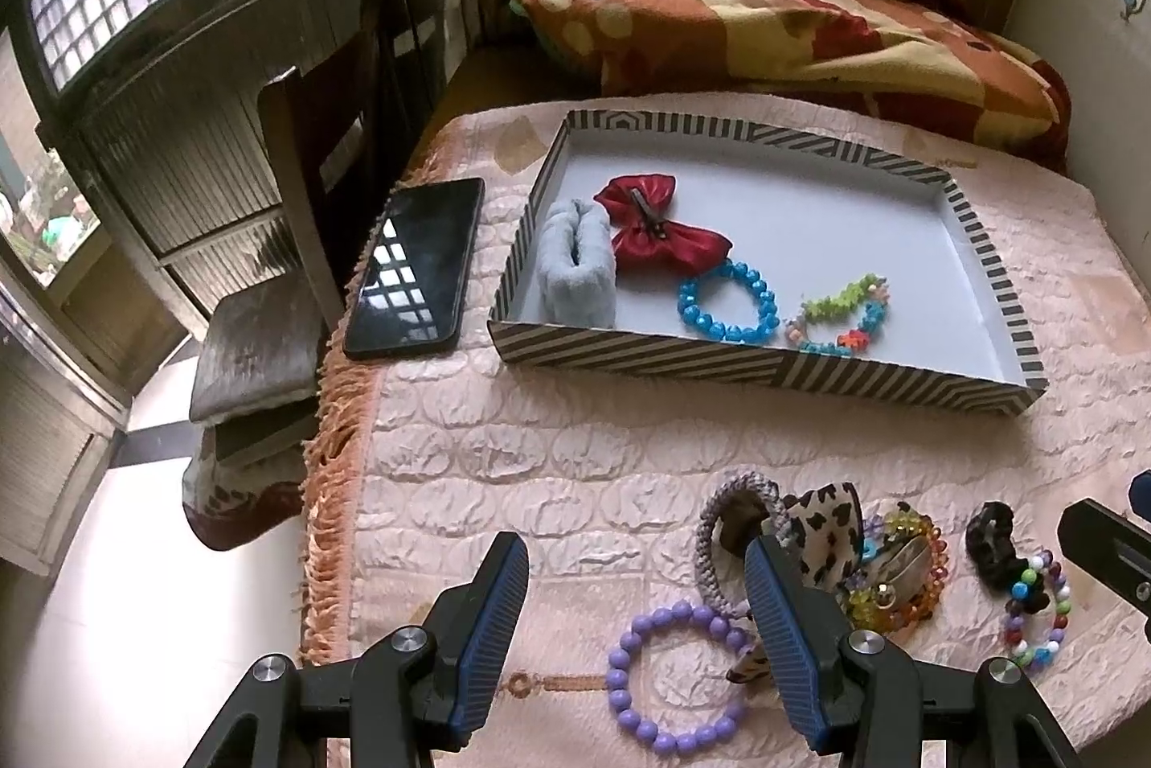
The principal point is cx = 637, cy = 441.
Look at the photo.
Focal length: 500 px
Input: Give the position of the red bow clip in the camera frame (x right, y down, z forward), in cm.
Output: [0.8, -11.4, 28.1]
Input: so where's the dark phone relative to the camera? x, y, z please, in cm, axes x right, y down, z forward.
Output: [-13.6, -7.0, 26.7]
